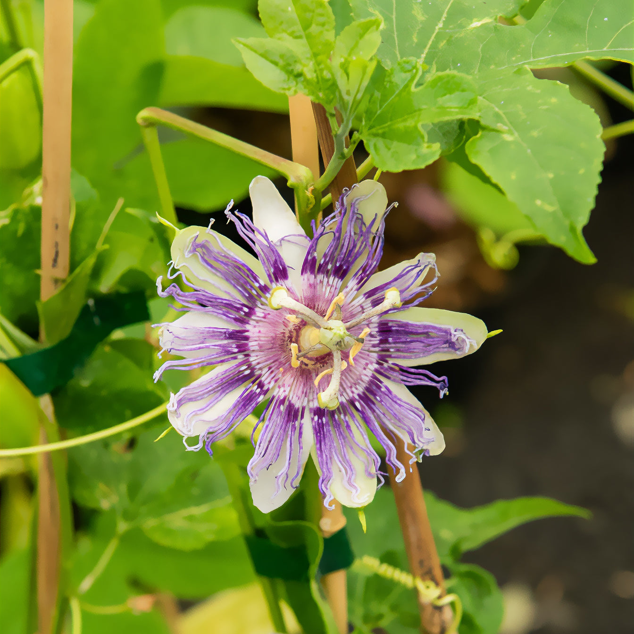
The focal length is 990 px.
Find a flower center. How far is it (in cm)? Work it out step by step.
Location: (328, 335)
Edges: (320, 405), (340, 293)
Size in the image = sqrt((340 - 320)**2 + (405 - 293)**2) = 114 px
Real size ~ 2.4 cm
Depth = focal length * real size / size in the image = 990 * 2.4 / 114 = 20.8 cm
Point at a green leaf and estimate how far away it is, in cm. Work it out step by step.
Location: (542, 155)
Edges: (506, 77), (589, 262)
Size in the image = sqrt((589 - 506)**2 + (262 - 77)**2) = 203 px
Real size ~ 4.0 cm
Depth = focal length * real size / size in the image = 990 * 4.0 / 203 = 19.5 cm
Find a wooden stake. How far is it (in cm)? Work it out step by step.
Location: (411, 484)
Edges: (320, 107), (438, 632)
Size in the image = sqrt((438 - 320)**2 + (632 - 107)**2) = 538 px
Real size ~ 13.5 cm
Depth = focal length * real size / size in the image = 990 * 13.5 / 538 = 24.8 cm
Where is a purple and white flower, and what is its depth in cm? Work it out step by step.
Location: (309, 344)
Edges: (226, 212), (401, 478)
Size in the image = sqrt((401 - 226)**2 + (478 - 212)**2) = 318 px
Real size ~ 7.0 cm
Depth = focal length * real size / size in the image = 990 * 7.0 / 318 = 21.8 cm
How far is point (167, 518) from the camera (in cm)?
29.1
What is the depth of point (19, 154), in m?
0.262
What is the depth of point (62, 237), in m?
0.239
